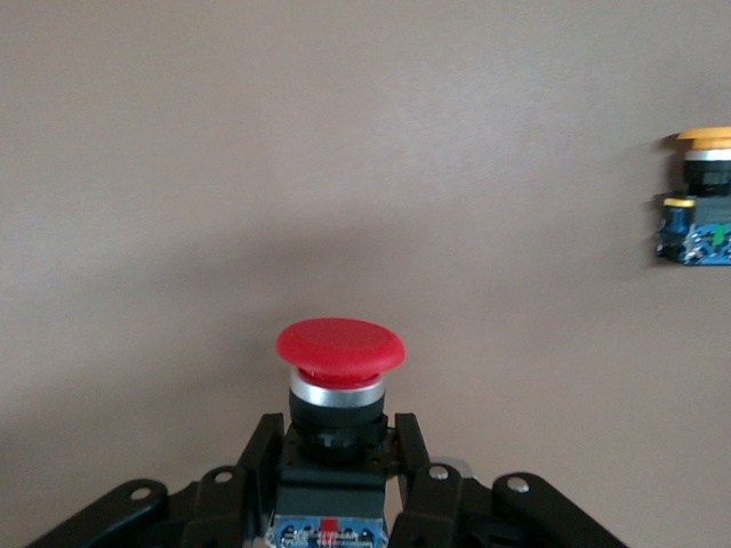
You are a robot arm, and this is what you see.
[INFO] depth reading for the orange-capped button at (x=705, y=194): 0.25 meters
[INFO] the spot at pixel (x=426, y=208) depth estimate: 0.27 meters
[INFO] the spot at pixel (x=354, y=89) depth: 0.26 meters
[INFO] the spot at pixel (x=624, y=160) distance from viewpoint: 0.27 meters
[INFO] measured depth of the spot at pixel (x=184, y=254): 0.28 meters
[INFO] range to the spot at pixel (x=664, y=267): 0.28 meters
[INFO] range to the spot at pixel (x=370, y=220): 0.28 meters
